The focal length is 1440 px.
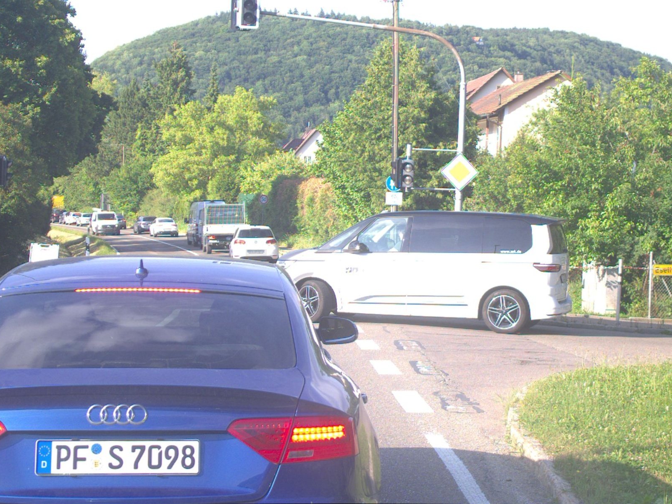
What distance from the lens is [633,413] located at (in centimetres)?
1134

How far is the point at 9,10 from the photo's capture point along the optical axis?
223ft

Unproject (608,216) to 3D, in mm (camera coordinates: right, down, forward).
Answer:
(5261, -686, 27852)

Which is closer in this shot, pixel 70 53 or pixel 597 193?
pixel 597 193

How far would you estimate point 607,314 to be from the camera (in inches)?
1074

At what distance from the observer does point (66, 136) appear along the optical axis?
71.5m

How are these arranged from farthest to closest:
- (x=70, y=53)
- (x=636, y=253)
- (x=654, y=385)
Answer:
1. (x=70, y=53)
2. (x=636, y=253)
3. (x=654, y=385)

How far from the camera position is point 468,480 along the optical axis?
884cm

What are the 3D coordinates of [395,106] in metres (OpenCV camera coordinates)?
(2.20, -5.32, 53.18)

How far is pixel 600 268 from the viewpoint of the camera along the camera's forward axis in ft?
93.1

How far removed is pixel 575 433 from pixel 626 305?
60.2 feet

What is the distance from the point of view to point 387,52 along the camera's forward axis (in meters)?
54.6

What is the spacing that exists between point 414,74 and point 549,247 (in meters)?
31.7

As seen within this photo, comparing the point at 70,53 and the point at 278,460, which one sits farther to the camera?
the point at 70,53

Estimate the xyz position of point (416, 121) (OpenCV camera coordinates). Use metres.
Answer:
(2.95, -4.76, 52.73)

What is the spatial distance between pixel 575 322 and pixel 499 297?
319cm

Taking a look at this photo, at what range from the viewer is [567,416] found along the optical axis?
10802 millimetres

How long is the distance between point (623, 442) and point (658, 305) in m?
18.5

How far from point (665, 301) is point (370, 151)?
2748 cm

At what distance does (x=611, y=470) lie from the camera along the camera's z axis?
28.2 ft

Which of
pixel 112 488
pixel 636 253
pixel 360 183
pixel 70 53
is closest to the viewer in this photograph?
pixel 112 488

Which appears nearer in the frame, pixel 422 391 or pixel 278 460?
pixel 278 460

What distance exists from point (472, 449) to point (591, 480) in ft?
5.96
